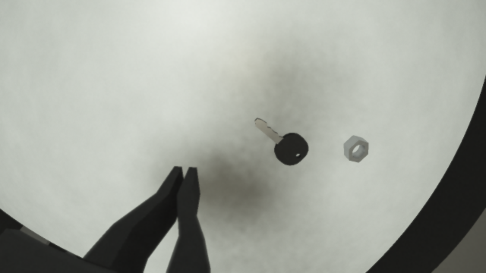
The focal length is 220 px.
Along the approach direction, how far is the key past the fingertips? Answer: Around 53 millimetres.
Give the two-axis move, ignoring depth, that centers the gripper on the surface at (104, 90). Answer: 78 millimetres to the left / 42 millimetres up.
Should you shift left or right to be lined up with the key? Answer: Right.
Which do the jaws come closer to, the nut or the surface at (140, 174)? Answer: The surface at (140, 174).
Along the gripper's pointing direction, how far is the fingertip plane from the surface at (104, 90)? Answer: Around 47 millimetres.
